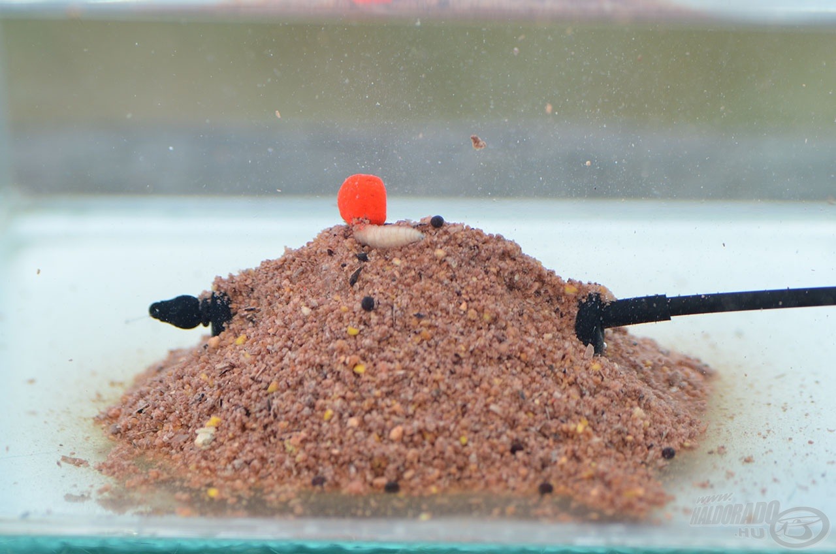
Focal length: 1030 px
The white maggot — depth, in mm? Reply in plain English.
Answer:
Somewhere near 160 mm.
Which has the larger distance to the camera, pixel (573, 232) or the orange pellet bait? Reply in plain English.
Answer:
It would be pixel (573, 232).
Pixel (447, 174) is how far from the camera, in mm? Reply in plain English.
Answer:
200 mm from the camera.
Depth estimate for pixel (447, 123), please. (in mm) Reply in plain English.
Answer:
It's about 203 mm away.
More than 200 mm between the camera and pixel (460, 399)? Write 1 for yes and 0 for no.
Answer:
0
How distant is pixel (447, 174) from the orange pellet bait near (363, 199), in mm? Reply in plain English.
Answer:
~38 mm
